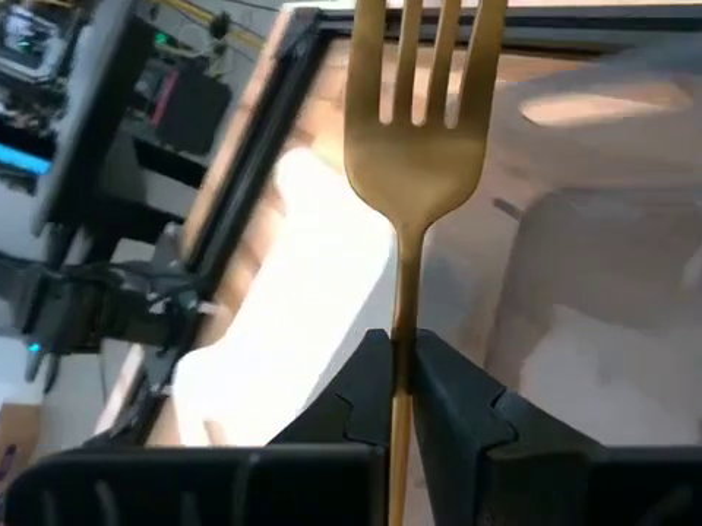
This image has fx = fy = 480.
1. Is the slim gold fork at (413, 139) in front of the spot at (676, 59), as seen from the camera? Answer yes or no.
Yes
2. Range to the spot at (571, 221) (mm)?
233 millimetres
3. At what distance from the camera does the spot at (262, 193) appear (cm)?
51.0 centimetres
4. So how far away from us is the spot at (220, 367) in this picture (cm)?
34.3 centimetres
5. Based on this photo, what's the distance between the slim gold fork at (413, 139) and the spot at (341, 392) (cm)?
5.8 centimetres
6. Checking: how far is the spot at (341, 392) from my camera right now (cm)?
7.4 centimetres
